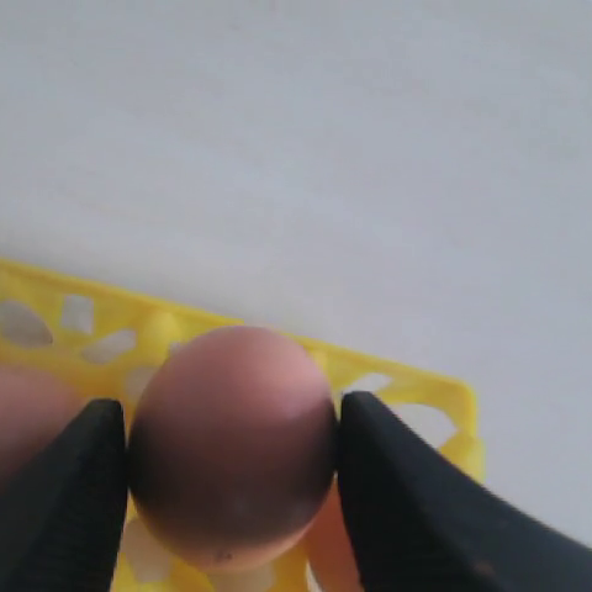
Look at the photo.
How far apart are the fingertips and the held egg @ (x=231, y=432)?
14 mm
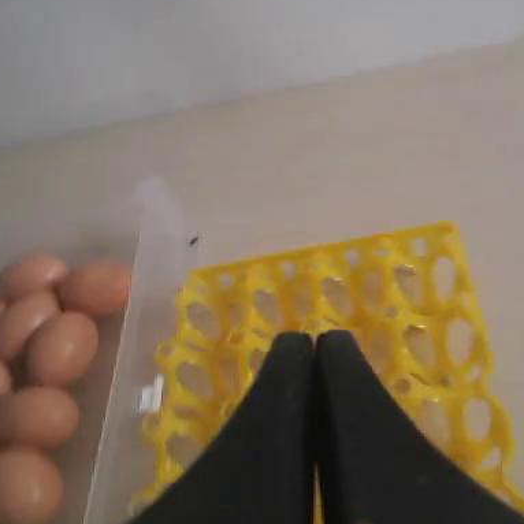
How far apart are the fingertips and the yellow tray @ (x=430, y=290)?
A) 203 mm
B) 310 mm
B
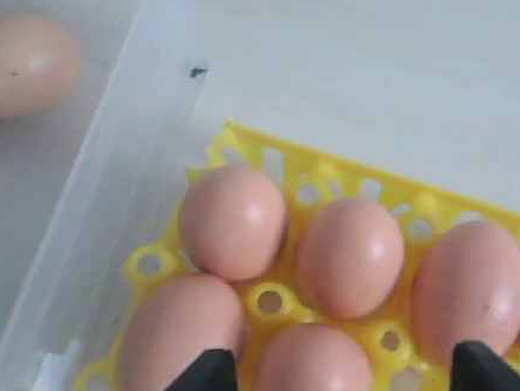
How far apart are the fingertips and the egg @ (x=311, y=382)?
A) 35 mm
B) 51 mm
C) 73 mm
C
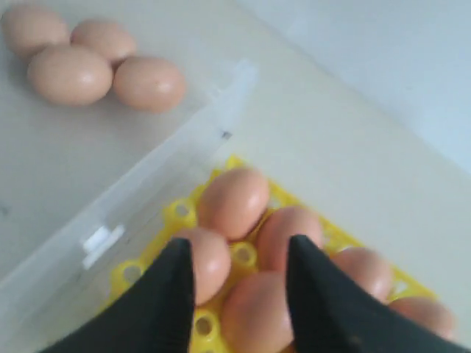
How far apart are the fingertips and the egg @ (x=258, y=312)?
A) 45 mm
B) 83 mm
B
